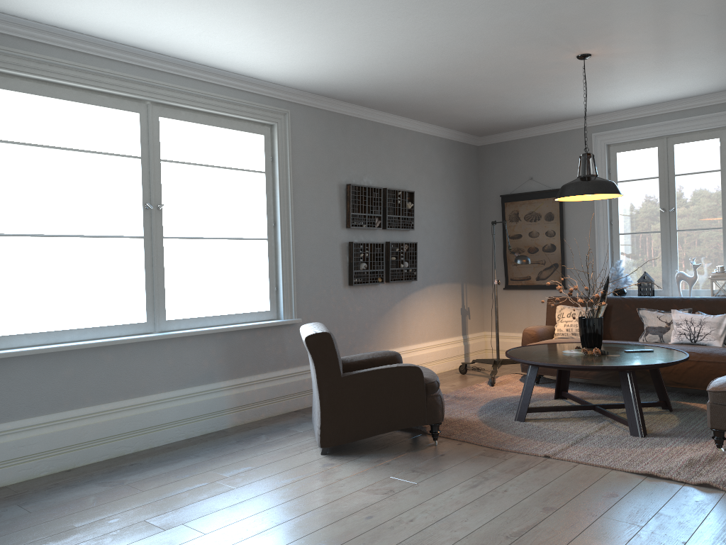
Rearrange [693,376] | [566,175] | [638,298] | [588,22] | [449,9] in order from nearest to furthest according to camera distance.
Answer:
[449,9] → [588,22] → [693,376] → [638,298] → [566,175]

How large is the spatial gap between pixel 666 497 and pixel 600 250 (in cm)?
405

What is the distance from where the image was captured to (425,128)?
6.89 m

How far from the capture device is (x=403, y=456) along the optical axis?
155 inches

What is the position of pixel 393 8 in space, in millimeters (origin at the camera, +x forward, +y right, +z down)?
(3768, 185, -1558)

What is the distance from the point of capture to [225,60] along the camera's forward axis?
460cm

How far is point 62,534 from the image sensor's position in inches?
115

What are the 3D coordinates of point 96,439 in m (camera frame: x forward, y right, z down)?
(4.05, -1.72, 1.10)

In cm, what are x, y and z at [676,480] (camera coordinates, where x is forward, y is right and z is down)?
(333, 166, 112)

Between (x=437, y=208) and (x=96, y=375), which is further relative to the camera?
(x=437, y=208)

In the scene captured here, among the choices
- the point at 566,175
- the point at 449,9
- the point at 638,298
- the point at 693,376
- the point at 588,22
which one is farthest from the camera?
the point at 566,175

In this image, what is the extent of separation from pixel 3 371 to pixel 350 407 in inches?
81.7

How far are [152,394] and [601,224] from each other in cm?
489

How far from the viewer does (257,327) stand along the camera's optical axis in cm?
503

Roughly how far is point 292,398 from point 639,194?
164 inches

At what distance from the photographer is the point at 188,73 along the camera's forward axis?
4.65 meters

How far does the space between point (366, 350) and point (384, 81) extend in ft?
8.22

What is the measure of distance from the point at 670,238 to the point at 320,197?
3.59m

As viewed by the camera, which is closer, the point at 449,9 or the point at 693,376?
the point at 449,9

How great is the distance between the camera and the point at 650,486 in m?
3.28

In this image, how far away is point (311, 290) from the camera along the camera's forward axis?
5576 mm

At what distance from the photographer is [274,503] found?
3220 mm

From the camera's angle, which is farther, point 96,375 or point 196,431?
point 196,431
